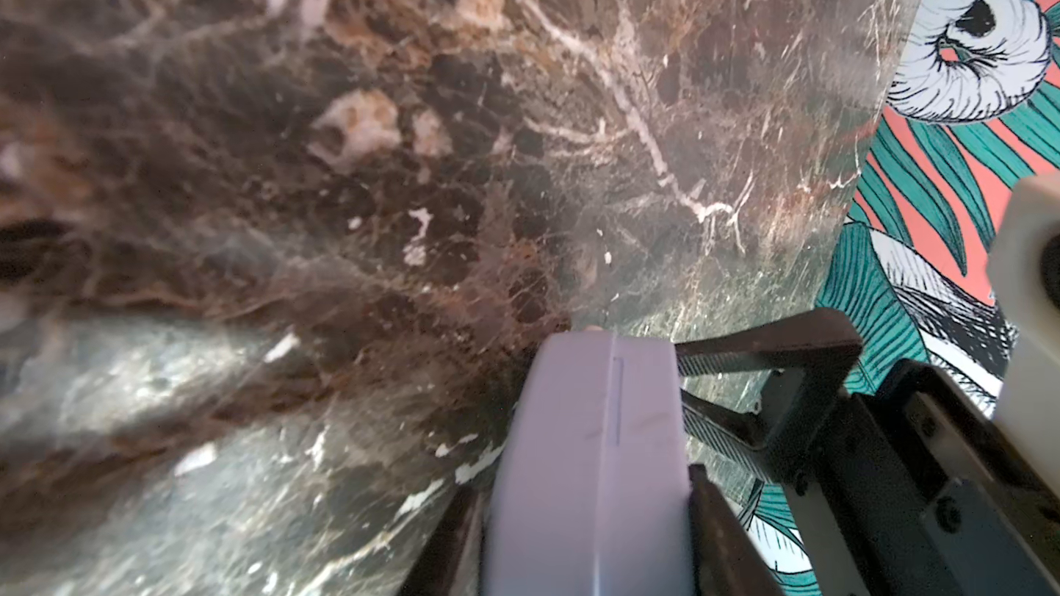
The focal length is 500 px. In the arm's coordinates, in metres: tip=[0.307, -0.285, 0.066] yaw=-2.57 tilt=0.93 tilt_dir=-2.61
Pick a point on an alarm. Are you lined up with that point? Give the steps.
Alarm: pixel (579, 488)
Going straight down, the gripper lands at: (585, 509)
Offset right in the image: about 0.000 m
Offset up in the image: about 0.005 m
Image right, in the arm's axes = (cos(yaw), sin(yaw)) = (cos(-2.57), sin(-2.57)) = (-0.841, -0.541)
Image up, in the arm's axes = (-sin(yaw), cos(yaw)) = (0.541, -0.841)
Move = offset right * image right + offset up * image up = 0.000 * (-0.841, -0.541) + 0.005 * (0.541, -0.841) = (0.003, -0.004) m
Target = tip + move = (0.307, -0.285) + (0.003, -0.004) = (0.310, -0.289) m
Distance to move = sqrt(0.003^2 + (-0.004)^2) = 0.005 m
Lined up (within 0.02 m)? 0.005 < 0.02, so yes
